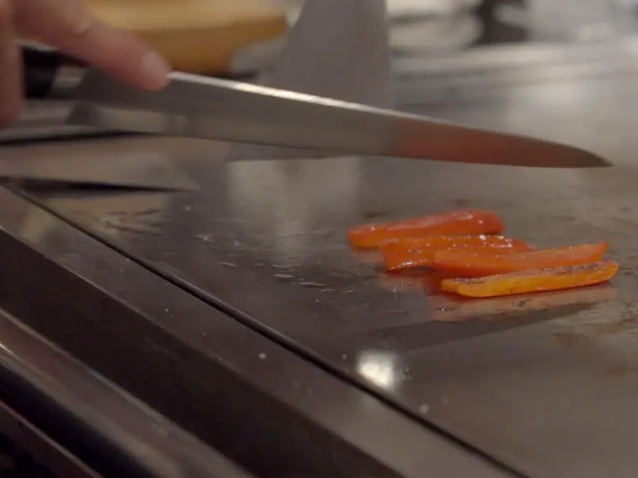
From where the picture was taken, the red pepper slice near (531,281) is about 891 millimetres away.
A straight line from the knife handle near (45,71) to the red pepper slice near (531,281) would be 336 millimetres long.
For the surface at (404,392) versus the knife handle near (45,71), the deeper object is the knife handle near (45,71).
